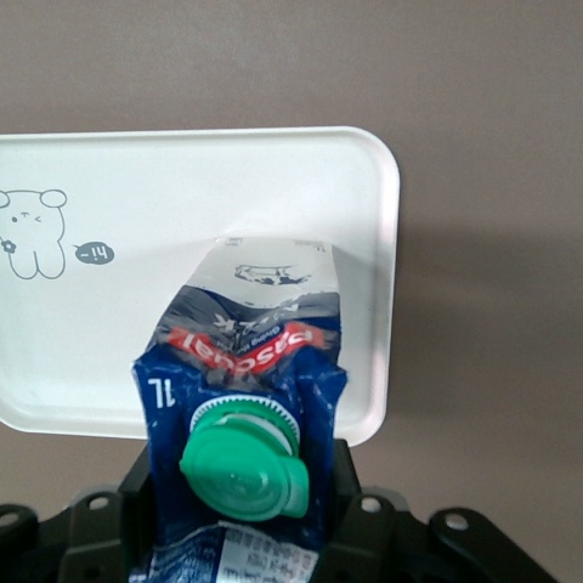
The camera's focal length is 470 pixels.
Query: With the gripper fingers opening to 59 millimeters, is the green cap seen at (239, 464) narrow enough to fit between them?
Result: Yep.
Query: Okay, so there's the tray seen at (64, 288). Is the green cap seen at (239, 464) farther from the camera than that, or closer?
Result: Closer.
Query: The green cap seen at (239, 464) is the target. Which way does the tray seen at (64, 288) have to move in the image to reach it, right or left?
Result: Right.
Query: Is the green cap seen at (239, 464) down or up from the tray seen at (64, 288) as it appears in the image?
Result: Down.
